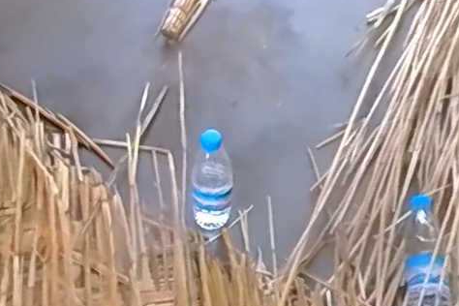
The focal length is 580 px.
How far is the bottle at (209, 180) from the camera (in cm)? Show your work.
Edge pixels: (212, 128), (212, 232)
Real size ≈ 17.6 cm
Size in the image = 232 − 128 = 104 px
Depth = focal length × real size / size in the image = 580 × 17.6 / 104 = 98.2 cm
